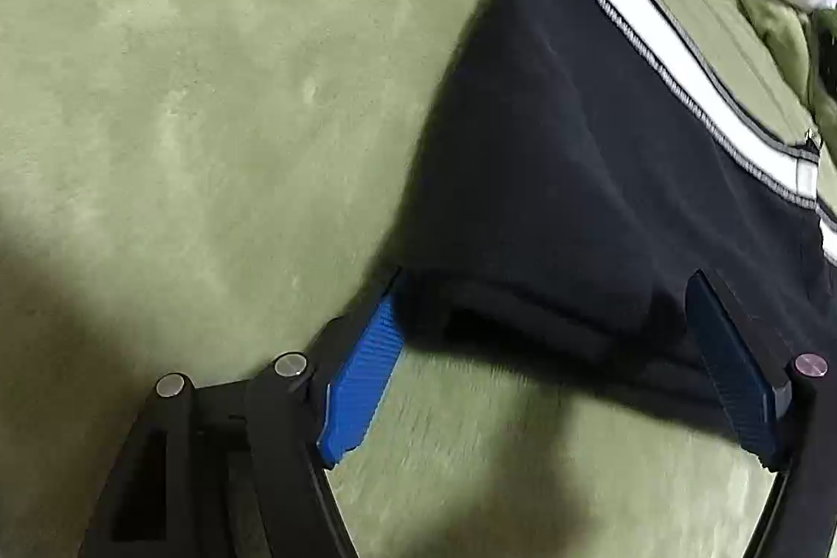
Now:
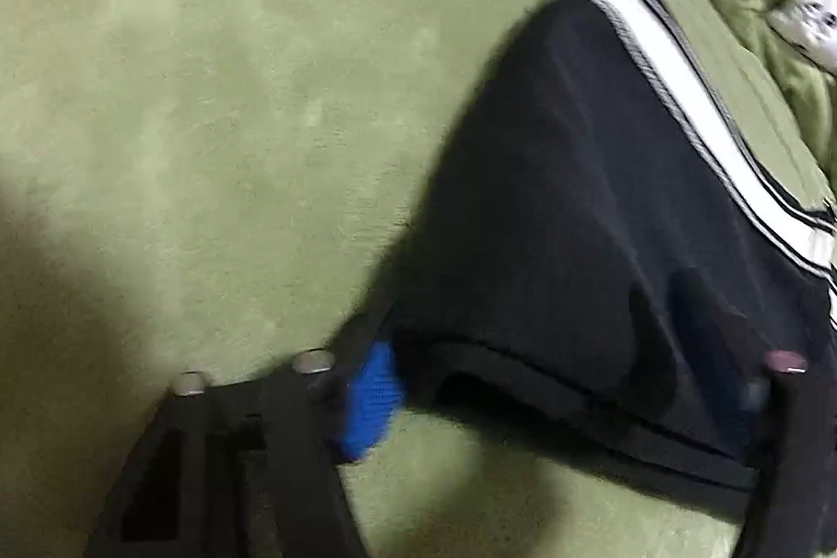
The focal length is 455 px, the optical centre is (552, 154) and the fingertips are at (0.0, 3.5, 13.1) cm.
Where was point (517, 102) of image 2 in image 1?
[495, 58]
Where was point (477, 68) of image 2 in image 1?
[455, 31]
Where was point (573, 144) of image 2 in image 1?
[553, 92]
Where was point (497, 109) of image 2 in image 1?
[477, 66]
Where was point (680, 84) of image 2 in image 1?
[652, 32]
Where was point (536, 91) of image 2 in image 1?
[513, 46]
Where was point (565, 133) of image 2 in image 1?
[544, 83]
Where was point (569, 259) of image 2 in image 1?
[556, 198]
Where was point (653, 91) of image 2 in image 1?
[627, 40]
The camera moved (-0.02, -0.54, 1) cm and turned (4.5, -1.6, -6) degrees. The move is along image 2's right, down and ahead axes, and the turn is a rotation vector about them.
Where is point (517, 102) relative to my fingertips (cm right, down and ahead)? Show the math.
Same point in image 1: (495, 58)
Lens distortion: too large to triangulate
Depth by eye ≈ 14.7 cm
Right of the camera = (x - centre x) · depth / focal length = (517 - 552) · 14.7 / 455 = -1.1 cm
Down from the camera = (y - centre y) · depth / focal length = (102 - 154) · 14.7 / 455 = -1.7 cm
From the fingertips = (right, down, depth) - fingertips = (-1.1, -1.7, 14.7) - (0.0, 3.5, 13.1) = (-1.1, -5.2, 1.6) cm
Between the fingers? no
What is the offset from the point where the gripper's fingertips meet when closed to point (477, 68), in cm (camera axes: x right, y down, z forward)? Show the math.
Same point in image 1: (455, 31)
Lens distortion: small
Without the rotation = (455, 31) rotated by (-4.5, 1.6, 6) degrees = (481, 61)
Shift in y = 61 - 68 = -7 px, too small to triangulate
Depth by eye ≈ 16.8 cm
Right of the camera = (x - centre x) · depth / focal length = (477 - 552) · 16.8 / 455 = -2.8 cm
Down from the camera = (y - centre y) · depth / focal length = (68 - 154) · 16.8 / 455 = -3.2 cm
From the fingertips = (right, down, depth) - fingertips = (-2.8, -3.2, 16.8) - (0.0, 3.5, 13.1) = (-2.8, -6.7, 3.7) cm
Between the fingers? no
